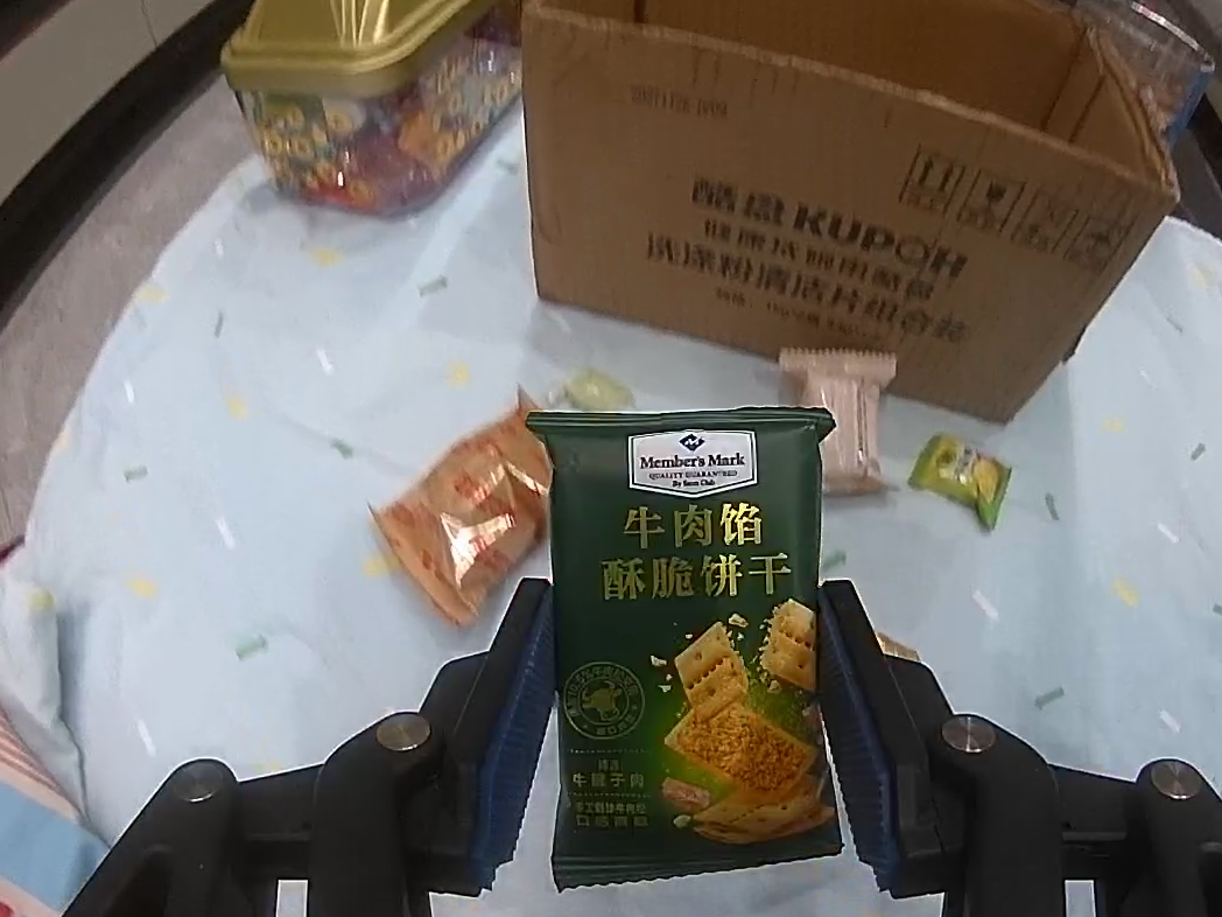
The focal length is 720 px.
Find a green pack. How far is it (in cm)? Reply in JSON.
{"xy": [688, 617], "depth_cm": 11.2}
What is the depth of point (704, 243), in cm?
27.2
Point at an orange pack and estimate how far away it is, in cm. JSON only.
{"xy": [461, 518], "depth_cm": 23.9}
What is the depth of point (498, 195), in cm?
36.9
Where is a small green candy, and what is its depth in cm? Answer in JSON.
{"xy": [962, 477], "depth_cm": 28.8}
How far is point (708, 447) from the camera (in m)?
0.12
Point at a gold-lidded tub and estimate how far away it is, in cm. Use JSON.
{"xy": [379, 22], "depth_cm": 27.5}
